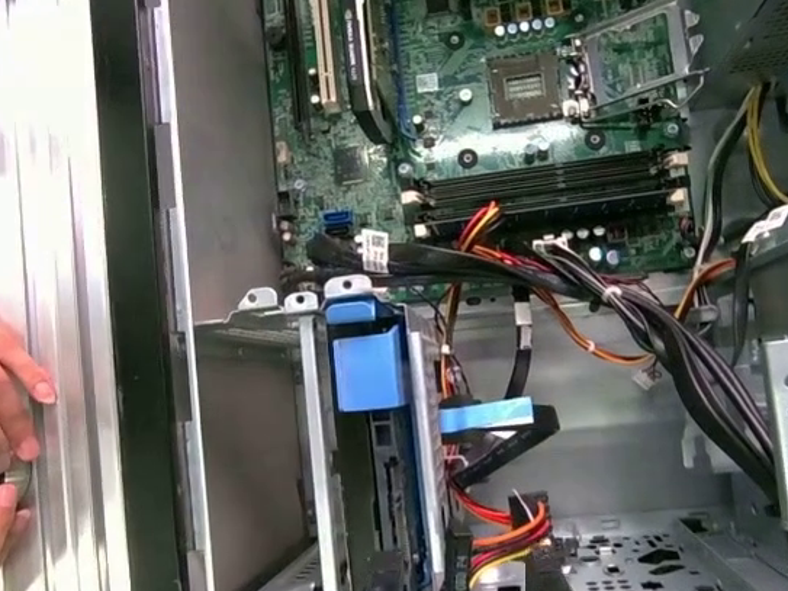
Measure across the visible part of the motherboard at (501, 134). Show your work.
True size ≈ 24.7 cm
Opposite edges: (275, 134), (685, 134)
Apparent size = 685 - 275 = 410 px
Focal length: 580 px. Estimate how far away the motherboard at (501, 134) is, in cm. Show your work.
Depth = focal length · true size / apparent size = 580 · 24.7 / 410 = 34.9 cm
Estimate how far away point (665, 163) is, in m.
0.32
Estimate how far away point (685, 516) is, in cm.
33.3
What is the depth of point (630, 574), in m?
0.27
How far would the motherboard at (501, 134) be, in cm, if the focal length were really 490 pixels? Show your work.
Depth = focal length · true size / apparent size = 490 · 24.7 / 410 = 29.5 cm
